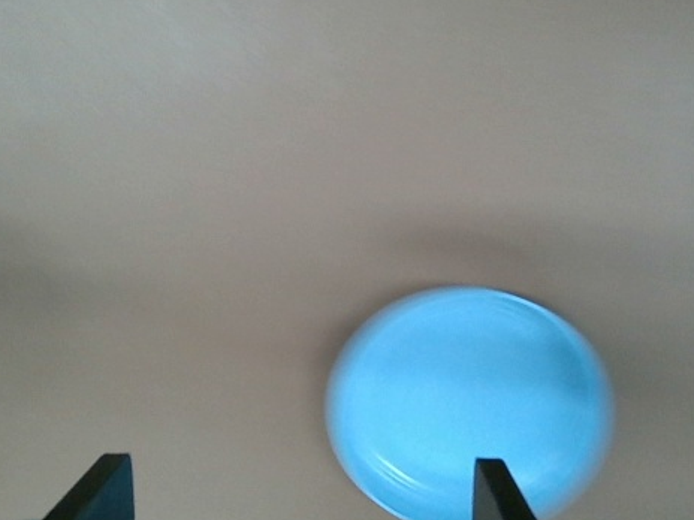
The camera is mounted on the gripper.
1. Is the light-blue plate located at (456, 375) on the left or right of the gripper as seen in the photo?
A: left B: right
B
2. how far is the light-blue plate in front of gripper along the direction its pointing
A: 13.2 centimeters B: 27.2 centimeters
B
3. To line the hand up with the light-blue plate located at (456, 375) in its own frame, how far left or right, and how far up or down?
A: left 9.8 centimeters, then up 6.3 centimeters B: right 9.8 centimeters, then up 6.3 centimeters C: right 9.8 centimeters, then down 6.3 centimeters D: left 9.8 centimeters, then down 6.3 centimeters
C
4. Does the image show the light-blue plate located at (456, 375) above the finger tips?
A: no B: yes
B
